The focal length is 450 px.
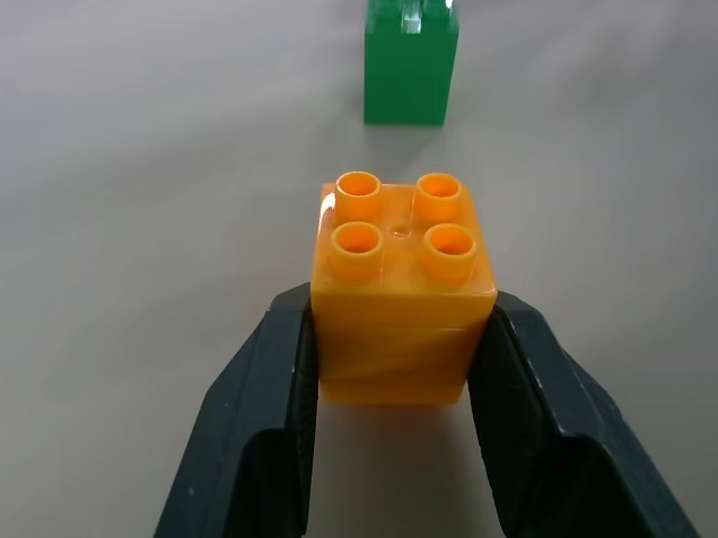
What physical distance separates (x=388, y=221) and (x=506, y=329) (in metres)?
0.031

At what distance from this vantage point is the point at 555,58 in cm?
20.2

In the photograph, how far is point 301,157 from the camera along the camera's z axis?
0.538ft

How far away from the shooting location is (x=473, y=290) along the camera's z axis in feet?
0.249

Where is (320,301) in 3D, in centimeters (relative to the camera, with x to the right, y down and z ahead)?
(-0.7, 0.6, 7.7)

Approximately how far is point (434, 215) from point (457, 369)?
0.100 feet

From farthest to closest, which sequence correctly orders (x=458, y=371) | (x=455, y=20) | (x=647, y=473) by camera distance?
(x=455, y=20) → (x=458, y=371) → (x=647, y=473)

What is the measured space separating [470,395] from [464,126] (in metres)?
0.118

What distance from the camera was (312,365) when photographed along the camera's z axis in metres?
0.080

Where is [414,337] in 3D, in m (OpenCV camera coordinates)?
(0.010, 0.013, 0.082)

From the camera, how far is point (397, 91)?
16.4 centimetres

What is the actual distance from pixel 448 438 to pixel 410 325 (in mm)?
25

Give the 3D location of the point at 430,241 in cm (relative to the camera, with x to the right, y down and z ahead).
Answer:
(1.2, -0.5, 7.7)

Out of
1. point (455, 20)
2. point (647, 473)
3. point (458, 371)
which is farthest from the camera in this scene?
point (455, 20)

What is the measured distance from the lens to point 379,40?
0.150 m

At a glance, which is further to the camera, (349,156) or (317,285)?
(349,156)

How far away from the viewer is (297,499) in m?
0.066

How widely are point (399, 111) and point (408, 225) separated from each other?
9.6 cm

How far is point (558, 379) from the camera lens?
6.4 centimetres

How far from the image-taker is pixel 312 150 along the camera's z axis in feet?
0.546

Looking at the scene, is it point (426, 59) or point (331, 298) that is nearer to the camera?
point (331, 298)

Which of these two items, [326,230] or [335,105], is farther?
[335,105]

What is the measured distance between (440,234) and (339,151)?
9.6 centimetres
